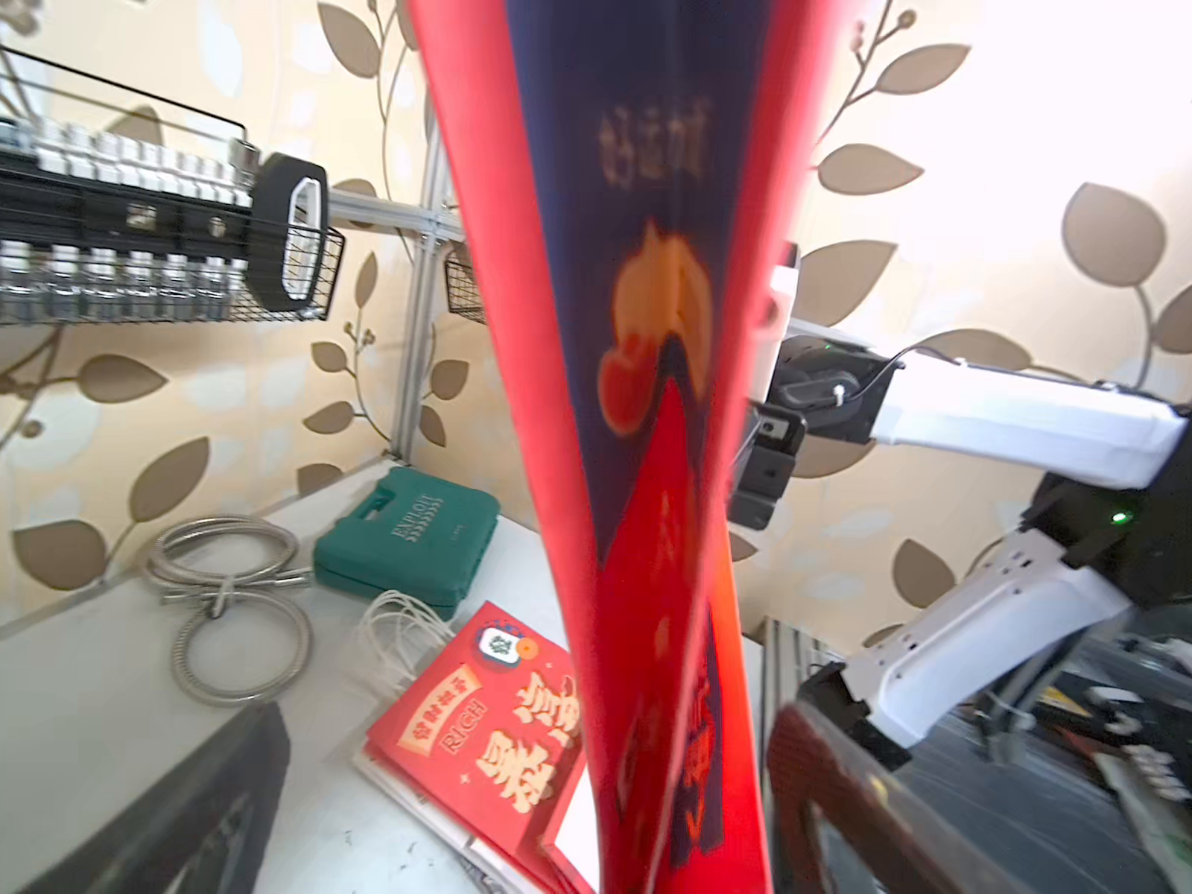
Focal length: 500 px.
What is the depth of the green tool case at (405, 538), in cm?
65.7
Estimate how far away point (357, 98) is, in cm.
66.2
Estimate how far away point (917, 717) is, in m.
0.42
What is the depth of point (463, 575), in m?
0.63
